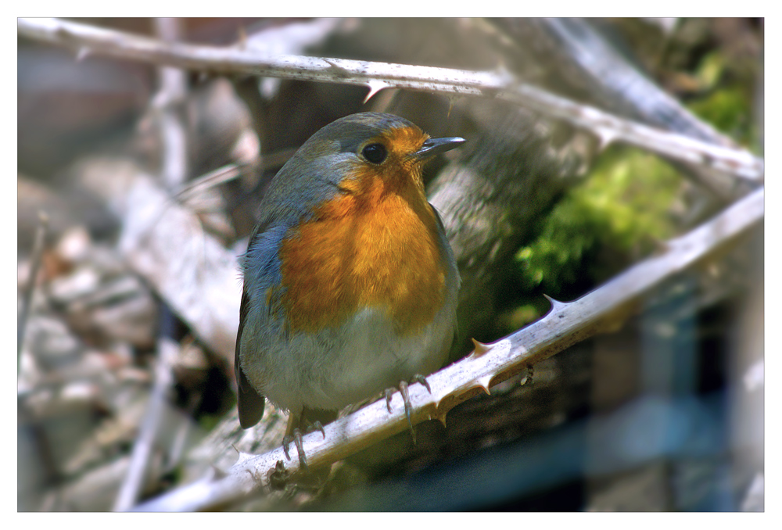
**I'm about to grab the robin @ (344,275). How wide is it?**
Close to 6.6 centimeters.

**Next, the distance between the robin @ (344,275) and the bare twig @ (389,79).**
Close to 6.5 centimeters.

